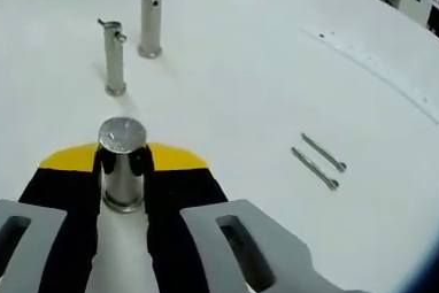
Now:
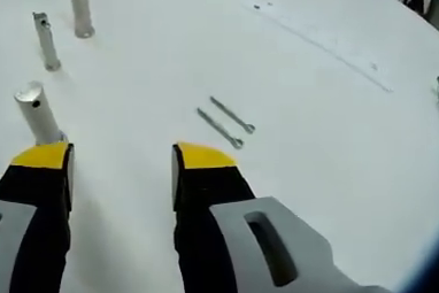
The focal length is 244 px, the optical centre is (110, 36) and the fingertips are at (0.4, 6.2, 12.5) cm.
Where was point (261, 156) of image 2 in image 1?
[353, 197]
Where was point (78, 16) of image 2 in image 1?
[146, 31]
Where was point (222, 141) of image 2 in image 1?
[318, 182]
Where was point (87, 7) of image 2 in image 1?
[159, 21]
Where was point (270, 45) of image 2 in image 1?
[342, 77]
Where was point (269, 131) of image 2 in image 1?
[359, 170]
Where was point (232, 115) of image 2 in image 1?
[325, 153]
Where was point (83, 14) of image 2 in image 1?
[152, 29]
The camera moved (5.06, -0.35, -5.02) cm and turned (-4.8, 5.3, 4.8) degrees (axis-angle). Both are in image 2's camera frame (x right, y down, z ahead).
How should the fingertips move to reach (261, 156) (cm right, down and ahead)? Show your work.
Same point in image 1: (353, 197)
Lens distortion: too large to triangulate
Estimated depth ≈ 14.9 cm
Right of the camera ≈ 11.9 cm
Down from the camera ≈ 9.5 cm
From the fingertips = (right, down, depth) - fingertips = (11.9, 9.5, 14.9) - (0.4, 6.2, 12.5) = (11.5, 3.3, 2.4) cm
Would closing now pinch that exact spot? no
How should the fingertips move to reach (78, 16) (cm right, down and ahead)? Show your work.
Same point in image 1: (146, 31)
Lens distortion: small
Without the rotation = (146, 31) rotated by (4.8, -5.3, -4.8) degrees = (122, 9)
Parallax in x = 122 - 78 = 44 px
Pixels from centre = 122 - 110 = 12 px
Depth = (focal length × move right - pixels from centre × move ahead) / parallax = (244 × 5.06 - 12 × (-5.02)) / 44 = (1234.64 - (-60.24)) / 44 = 1294.88 / 44 = 29.4 cm
Right of the camera = (x - centre x) × depth / focal length = (78 - 110) × 29.4 / 244 = -3.9 cm
Down from the camera = (y - centre y) × depth / focal length = (16 - 36) × 29.4 / 244 = -2.4 cm
From the fingertips = (right, down, depth) - fingertips = (-3.9, -2.4, 29.4) - (0.4, 6.2, 12.5) = (-4.3, -8.6, 16.9) cm
Would closing now pinch that exact spot? no
